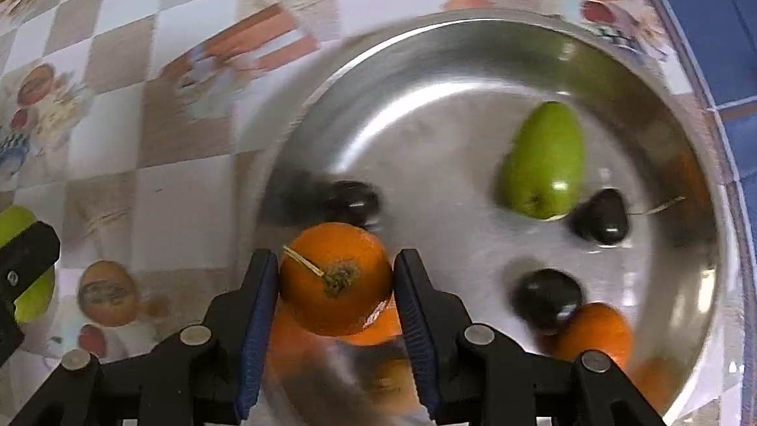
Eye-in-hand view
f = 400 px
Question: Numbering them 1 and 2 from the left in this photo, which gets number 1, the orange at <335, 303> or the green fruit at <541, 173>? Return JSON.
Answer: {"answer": "the orange"}

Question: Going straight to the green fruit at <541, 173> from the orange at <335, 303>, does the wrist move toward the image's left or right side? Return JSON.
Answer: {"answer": "right"}

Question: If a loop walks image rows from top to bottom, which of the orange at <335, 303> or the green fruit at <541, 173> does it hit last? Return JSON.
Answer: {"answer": "the orange"}

